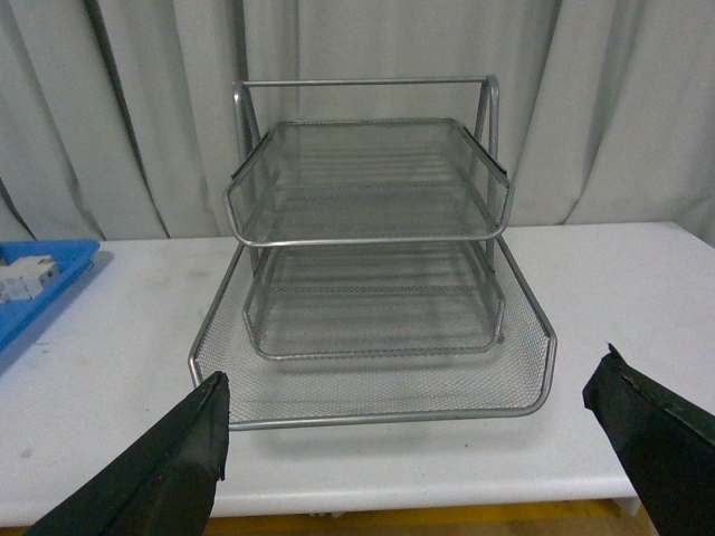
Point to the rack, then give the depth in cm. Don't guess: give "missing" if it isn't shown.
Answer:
(368, 239), 38.4 cm
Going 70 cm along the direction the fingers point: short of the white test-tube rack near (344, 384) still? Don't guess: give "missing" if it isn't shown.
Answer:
missing
